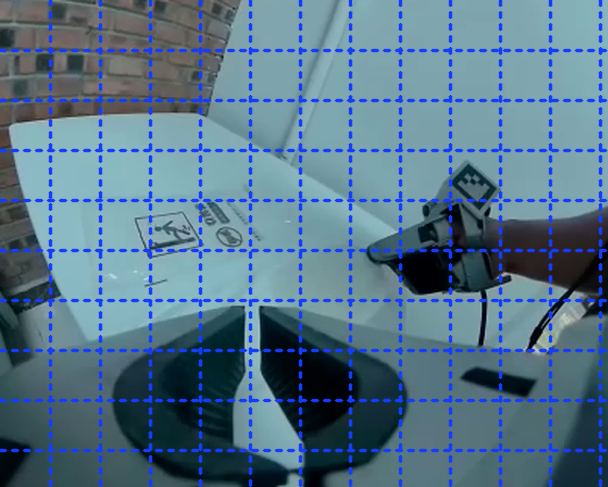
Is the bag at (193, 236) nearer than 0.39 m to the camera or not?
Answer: yes
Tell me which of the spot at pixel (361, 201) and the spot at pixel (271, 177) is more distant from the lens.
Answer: the spot at pixel (361, 201)
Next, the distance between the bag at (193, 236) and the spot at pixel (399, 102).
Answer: ~0.594 m
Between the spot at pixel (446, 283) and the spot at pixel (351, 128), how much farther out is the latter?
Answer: ~0.310 m
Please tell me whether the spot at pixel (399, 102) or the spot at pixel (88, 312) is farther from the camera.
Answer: the spot at pixel (399, 102)
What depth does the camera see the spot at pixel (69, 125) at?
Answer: ~0.296 m
